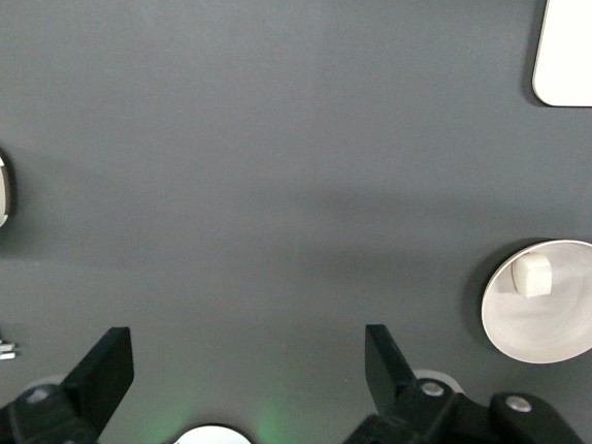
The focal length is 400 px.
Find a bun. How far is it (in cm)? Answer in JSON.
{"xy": [532, 277], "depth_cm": 56.7}
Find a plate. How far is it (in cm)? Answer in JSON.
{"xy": [551, 325], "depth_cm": 60.2}
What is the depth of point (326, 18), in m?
0.487
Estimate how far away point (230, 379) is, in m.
0.643
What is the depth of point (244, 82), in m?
0.511
